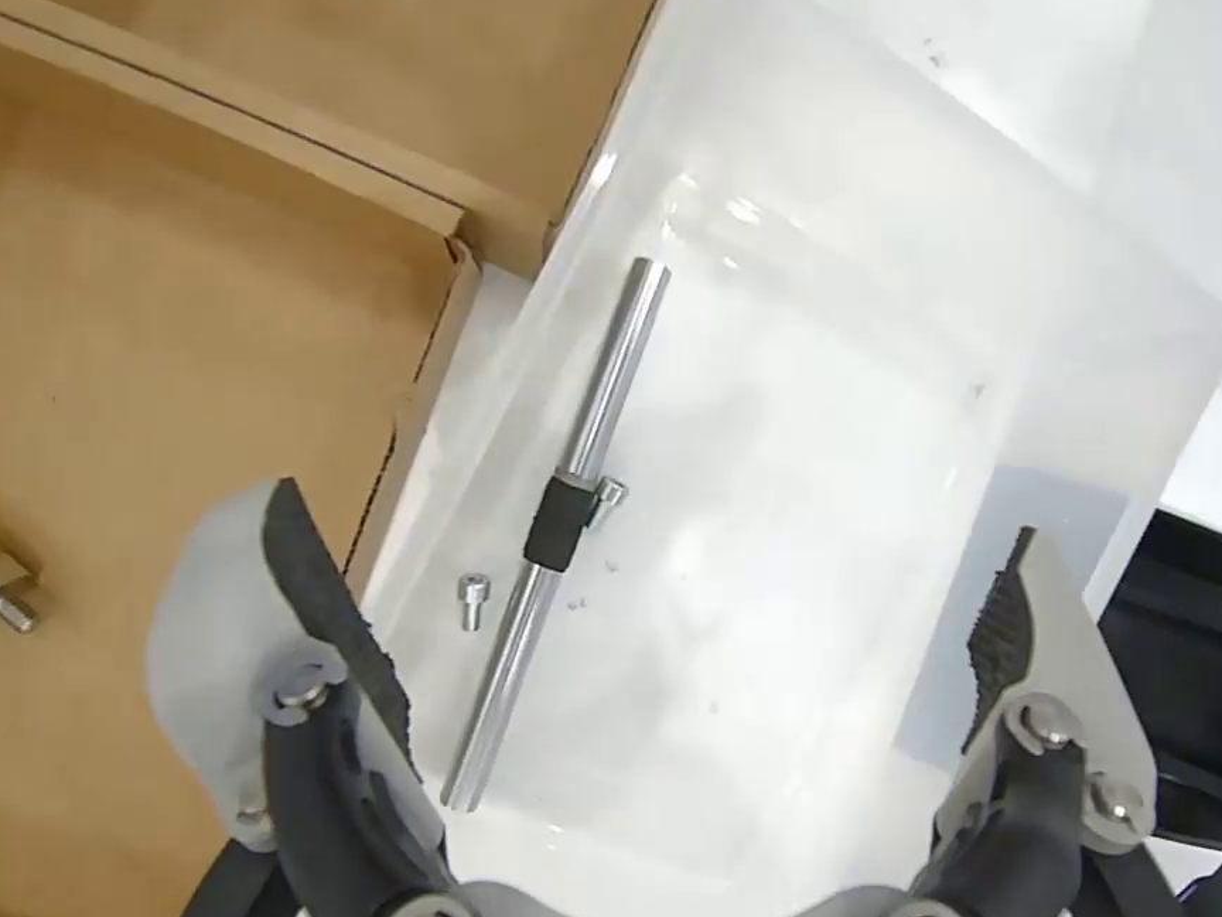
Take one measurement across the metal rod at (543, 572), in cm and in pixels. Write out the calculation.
Real size ~ 23.4 cm
Endpoints: (453, 807), (662, 264)
Apparent size = sqrt((662 - 453)**2 + (807 - 264)**2) = 582 px
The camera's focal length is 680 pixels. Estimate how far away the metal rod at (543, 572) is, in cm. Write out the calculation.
Distance from the camera = focal length * real size / apparent size = 680 * 23.4 / 582 = 27.3 cm
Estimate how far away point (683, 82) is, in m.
0.267
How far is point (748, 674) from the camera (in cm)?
29.2
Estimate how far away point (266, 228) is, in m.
0.242
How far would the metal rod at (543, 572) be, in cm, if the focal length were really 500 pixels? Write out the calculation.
Distance from the camera = focal length * real size / apparent size = 500 * 23.4 / 582 = 20.1 cm
